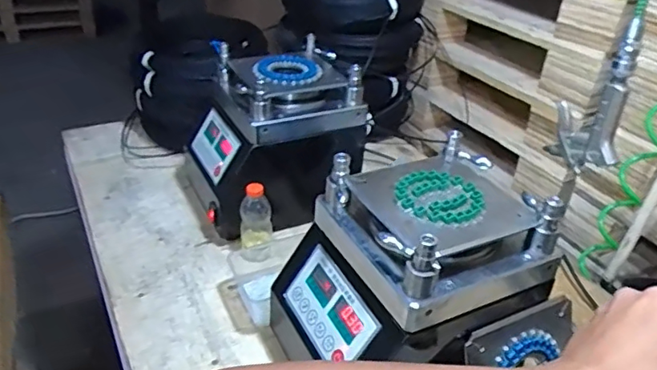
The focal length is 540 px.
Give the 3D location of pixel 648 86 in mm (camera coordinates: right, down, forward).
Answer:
(534, -164, 908)

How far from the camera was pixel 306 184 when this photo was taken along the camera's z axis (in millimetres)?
1031

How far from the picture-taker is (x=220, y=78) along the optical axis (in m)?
0.999

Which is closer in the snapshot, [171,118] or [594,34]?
[594,34]

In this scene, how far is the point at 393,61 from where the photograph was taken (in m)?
1.304

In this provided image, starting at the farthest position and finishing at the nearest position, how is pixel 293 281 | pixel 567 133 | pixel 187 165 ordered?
pixel 187 165, pixel 293 281, pixel 567 133

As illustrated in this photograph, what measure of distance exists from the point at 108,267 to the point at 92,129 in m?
0.515

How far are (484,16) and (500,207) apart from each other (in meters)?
0.725

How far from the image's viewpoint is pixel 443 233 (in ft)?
1.920

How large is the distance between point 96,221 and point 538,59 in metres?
0.954

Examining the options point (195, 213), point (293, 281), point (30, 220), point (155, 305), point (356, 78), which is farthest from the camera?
point (30, 220)

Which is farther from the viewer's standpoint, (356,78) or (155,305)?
(356,78)

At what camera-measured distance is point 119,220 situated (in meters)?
1.021

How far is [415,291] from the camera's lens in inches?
21.73

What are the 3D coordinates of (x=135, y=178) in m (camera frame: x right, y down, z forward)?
(-0.409, -0.014, 1.154)

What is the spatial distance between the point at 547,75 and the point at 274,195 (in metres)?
0.607

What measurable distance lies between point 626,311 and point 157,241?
2.531 ft

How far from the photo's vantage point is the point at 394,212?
63.0 centimetres

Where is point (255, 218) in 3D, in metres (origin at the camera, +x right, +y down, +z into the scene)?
(-0.120, 0.055, 0.900)

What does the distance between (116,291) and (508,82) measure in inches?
35.85

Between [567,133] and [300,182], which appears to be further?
[300,182]

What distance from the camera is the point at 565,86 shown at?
109.3cm

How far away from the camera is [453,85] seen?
1.468 meters
